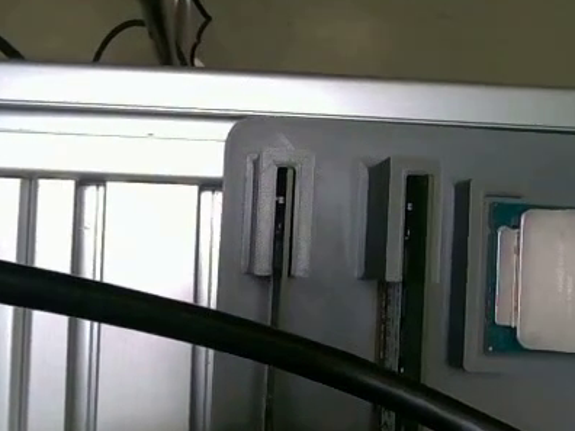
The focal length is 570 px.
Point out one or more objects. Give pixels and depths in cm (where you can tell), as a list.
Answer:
- ram (267,322)
- grey holder (328,309): 18.0 cm
- ribbed aluminium table (26,322): 17.6 cm
- thick black cable (55,288)

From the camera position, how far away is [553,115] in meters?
0.201

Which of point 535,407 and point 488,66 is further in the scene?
point 488,66

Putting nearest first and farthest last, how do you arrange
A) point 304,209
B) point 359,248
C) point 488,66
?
point 304,209, point 359,248, point 488,66

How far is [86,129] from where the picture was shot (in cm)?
18.3

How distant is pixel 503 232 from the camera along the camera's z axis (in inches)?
6.92

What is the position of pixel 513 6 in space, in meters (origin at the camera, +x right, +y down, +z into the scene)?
(0.429, -0.399, 1.157)

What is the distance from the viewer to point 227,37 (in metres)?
1.068

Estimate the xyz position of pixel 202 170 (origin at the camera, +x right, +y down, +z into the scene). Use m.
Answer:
(-0.028, -0.015, 0.185)

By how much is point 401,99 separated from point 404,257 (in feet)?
0.190

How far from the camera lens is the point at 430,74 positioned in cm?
111.7

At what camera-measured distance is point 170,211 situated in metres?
0.184

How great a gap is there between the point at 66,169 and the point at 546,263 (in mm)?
150

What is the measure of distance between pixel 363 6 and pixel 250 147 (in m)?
1.016

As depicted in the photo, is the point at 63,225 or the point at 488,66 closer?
the point at 63,225

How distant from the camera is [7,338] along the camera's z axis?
0.173 m

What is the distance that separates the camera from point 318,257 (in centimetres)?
18.0

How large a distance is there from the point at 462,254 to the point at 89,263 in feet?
0.386
